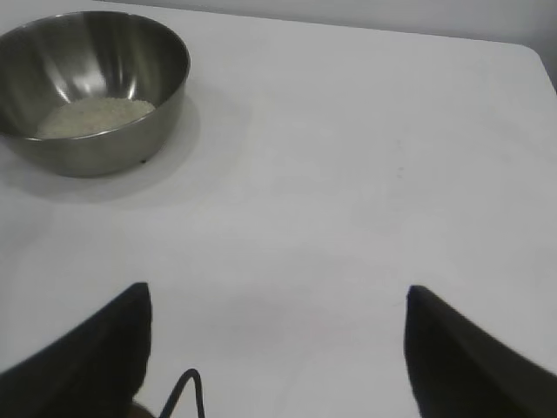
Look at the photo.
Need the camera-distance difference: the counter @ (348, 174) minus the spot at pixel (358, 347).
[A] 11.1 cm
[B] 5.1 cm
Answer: A
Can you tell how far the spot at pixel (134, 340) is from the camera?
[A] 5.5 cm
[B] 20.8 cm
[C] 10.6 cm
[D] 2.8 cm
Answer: C
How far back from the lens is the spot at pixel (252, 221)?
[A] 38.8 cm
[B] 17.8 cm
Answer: A
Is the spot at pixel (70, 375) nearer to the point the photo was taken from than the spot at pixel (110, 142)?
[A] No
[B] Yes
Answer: B
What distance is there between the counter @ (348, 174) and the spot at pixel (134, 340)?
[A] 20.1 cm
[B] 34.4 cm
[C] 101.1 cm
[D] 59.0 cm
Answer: B
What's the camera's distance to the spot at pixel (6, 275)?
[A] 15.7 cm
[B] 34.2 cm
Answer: B
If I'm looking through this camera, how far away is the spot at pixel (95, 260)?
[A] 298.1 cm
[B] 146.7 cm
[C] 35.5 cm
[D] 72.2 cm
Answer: C
